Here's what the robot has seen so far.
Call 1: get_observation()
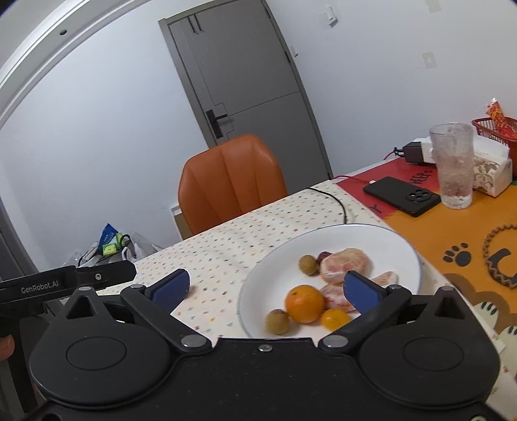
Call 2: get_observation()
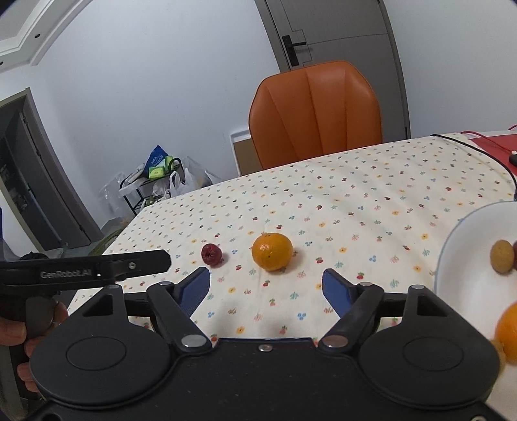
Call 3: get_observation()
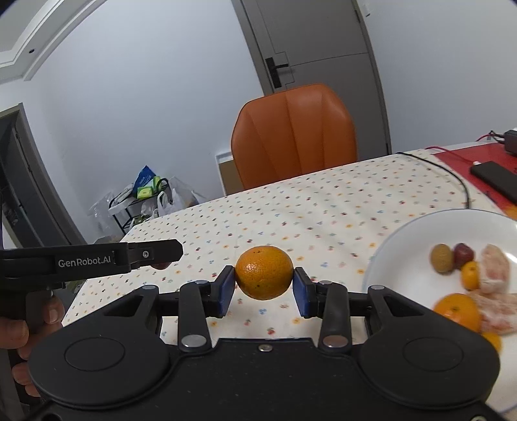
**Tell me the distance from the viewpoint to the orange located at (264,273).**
5.0 inches

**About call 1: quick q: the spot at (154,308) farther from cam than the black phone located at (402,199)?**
no

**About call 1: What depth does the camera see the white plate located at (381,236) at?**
11.0 inches

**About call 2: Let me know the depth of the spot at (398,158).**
13.5 inches

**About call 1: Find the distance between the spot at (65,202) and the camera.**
69.0 inches

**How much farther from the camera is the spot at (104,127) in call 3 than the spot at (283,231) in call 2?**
57.8 inches

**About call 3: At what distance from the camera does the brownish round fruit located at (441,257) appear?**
7.0 inches

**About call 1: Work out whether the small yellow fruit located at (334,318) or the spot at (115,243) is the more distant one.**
the spot at (115,243)

